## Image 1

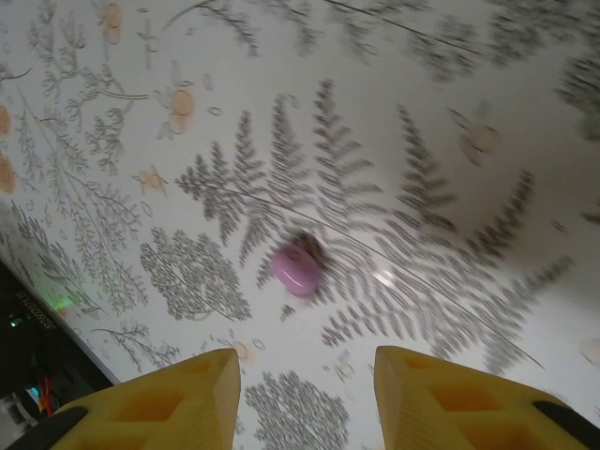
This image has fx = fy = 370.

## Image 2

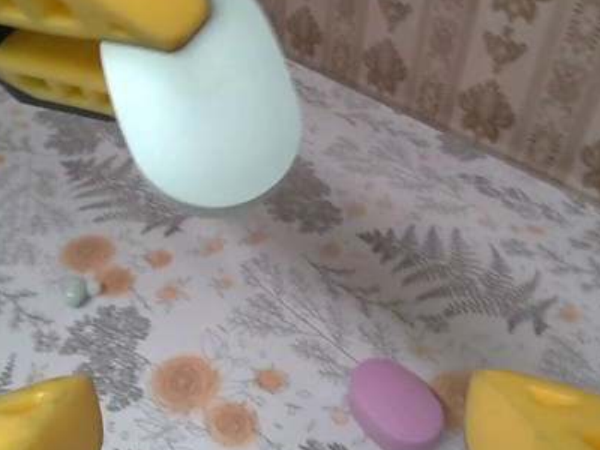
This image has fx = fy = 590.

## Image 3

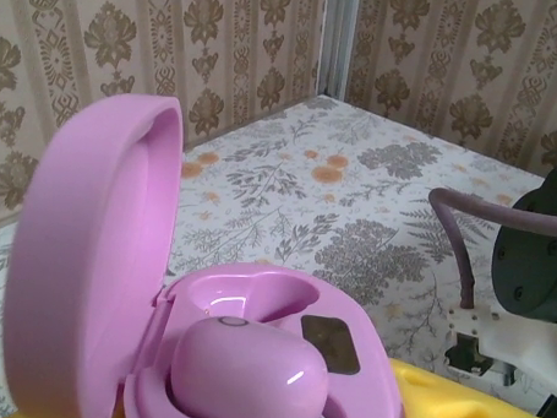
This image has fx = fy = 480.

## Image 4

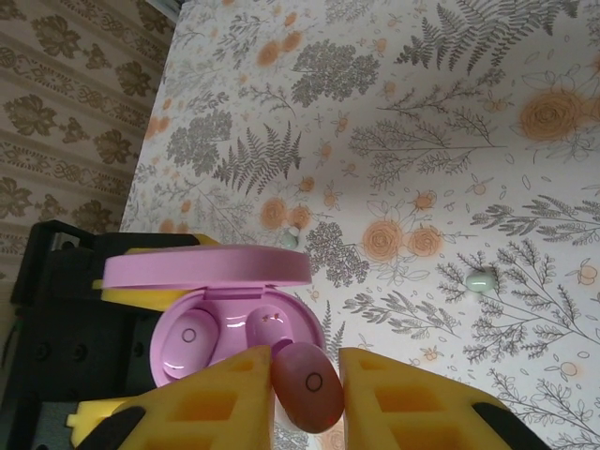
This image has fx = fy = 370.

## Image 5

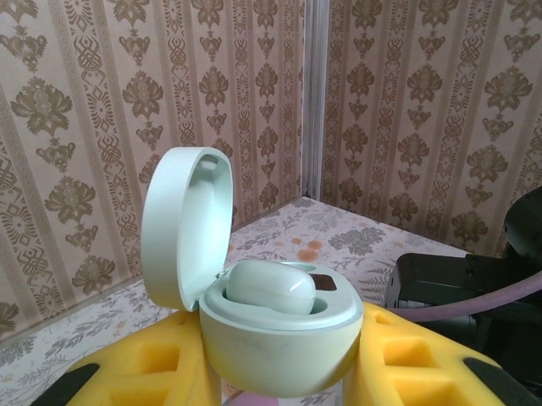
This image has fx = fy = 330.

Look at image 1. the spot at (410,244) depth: 0.13 m.
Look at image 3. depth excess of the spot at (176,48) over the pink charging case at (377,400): 0.55 m.
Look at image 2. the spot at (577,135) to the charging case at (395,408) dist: 0.37 m.
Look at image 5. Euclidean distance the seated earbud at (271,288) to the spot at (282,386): 0.02 m.
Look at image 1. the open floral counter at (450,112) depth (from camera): 0.11 m.
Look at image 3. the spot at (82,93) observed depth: 0.55 m.
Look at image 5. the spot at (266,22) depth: 0.66 m.
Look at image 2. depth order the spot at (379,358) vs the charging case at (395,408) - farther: The spot at (379,358).
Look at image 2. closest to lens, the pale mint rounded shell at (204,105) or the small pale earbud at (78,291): The pale mint rounded shell.
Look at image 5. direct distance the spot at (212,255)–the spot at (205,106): 0.56 m.
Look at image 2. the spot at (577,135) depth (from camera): 0.57 m.
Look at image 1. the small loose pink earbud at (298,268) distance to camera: 0.14 m.
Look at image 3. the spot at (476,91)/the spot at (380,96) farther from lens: The spot at (380,96).
